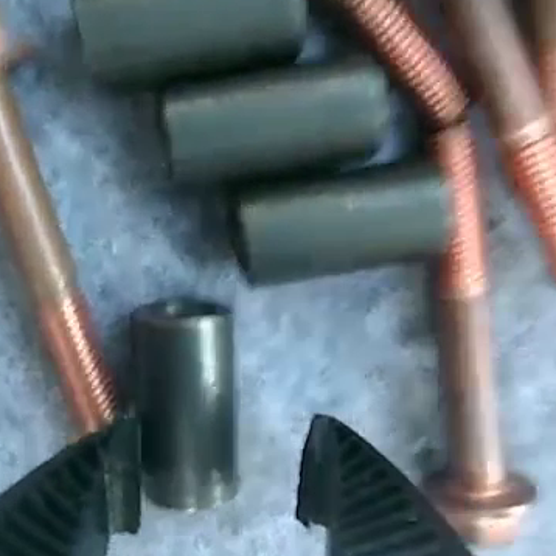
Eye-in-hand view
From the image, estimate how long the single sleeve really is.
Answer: 1.4 inches
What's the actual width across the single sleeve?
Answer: 0.8 inches
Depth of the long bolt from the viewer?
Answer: 4.3 inches
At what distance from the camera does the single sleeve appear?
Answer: 4.6 inches
